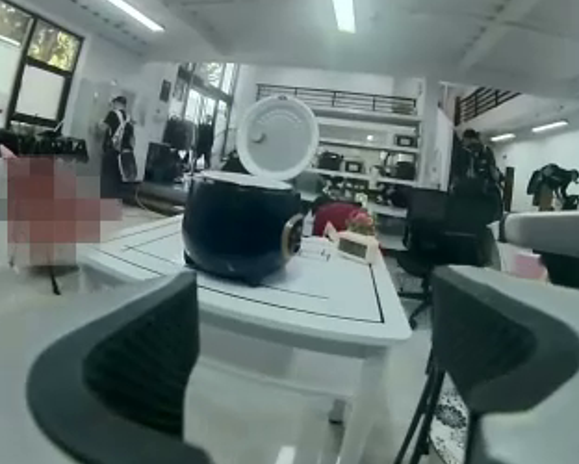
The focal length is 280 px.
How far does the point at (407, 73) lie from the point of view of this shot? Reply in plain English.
About 3.56 m from the camera.

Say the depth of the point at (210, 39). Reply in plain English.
Its depth is about 3.60 m.

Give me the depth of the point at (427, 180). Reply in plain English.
Roughly 3.71 m from the viewpoint.

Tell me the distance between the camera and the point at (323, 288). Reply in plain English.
That's 0.71 m.

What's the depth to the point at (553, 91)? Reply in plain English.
Looks like 3.09 m.

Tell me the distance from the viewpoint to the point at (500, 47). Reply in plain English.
The depth is 2.49 m.

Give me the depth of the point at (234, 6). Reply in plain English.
2.72 m from the camera.

